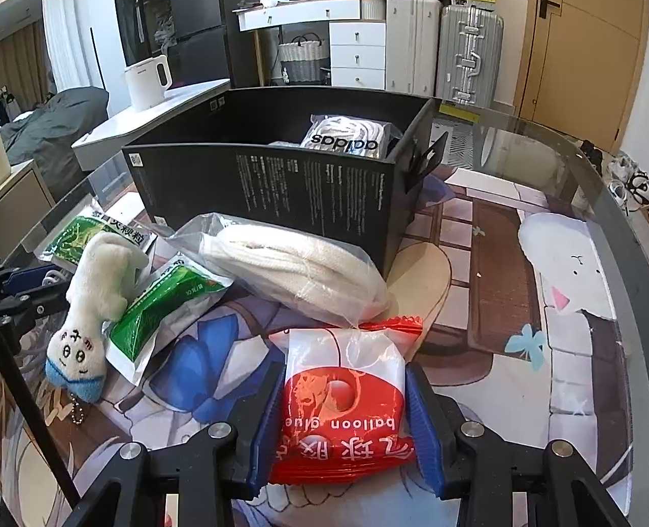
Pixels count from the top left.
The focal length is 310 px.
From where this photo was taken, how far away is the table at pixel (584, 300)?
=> 146 mm.
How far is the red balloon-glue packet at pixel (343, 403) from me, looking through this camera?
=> 96 mm.
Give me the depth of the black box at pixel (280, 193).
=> 143 mm.
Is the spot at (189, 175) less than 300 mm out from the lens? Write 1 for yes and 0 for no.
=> 1
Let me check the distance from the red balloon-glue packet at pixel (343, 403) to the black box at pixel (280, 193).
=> 96 mm.
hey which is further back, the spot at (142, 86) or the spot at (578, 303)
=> The spot at (142, 86).
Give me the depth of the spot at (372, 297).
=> 122 mm.
